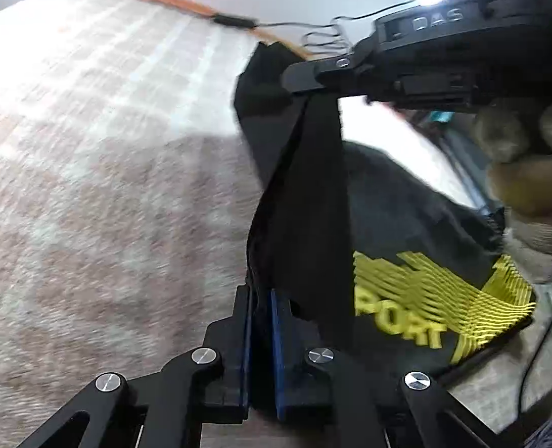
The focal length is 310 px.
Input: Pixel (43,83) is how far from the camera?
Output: 16 cm
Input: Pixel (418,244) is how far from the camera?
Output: 26 cm
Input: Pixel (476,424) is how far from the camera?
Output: 5 cm
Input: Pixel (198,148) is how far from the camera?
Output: 20 cm
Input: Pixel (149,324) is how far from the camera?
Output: 12 cm
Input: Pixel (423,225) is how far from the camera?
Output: 29 cm
